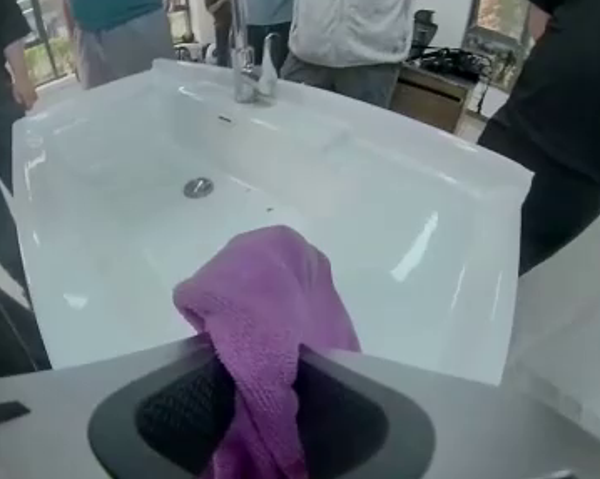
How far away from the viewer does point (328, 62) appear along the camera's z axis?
67.0 centimetres

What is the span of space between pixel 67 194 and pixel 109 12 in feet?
2.221

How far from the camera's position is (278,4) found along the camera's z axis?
87.4cm

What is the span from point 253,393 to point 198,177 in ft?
1.633

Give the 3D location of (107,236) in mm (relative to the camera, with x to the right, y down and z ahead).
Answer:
(-359, 0, 394)

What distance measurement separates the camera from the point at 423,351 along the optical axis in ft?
0.944

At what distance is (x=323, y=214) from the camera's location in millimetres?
410

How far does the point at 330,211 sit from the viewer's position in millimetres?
404

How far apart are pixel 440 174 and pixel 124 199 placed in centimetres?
59.2

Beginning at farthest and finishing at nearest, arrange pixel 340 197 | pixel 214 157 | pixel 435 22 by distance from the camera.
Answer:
pixel 435 22
pixel 214 157
pixel 340 197

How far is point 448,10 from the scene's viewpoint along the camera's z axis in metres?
2.076

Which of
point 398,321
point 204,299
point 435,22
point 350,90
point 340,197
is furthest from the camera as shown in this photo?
point 435,22

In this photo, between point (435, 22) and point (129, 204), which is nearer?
point (129, 204)

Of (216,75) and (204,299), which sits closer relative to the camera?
(204,299)

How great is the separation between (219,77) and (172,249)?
42.6 centimetres

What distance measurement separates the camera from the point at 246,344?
0.088 meters

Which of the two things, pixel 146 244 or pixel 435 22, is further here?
pixel 435 22

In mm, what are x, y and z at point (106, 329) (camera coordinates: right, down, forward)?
(-277, 139, 297)

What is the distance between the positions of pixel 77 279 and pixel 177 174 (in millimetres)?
297

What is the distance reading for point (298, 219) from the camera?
1.404 ft

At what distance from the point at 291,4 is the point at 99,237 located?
1265 mm

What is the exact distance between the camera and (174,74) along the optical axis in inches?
22.60

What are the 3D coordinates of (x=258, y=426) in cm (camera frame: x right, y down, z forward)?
(-1.5, 7.4, 8.7)
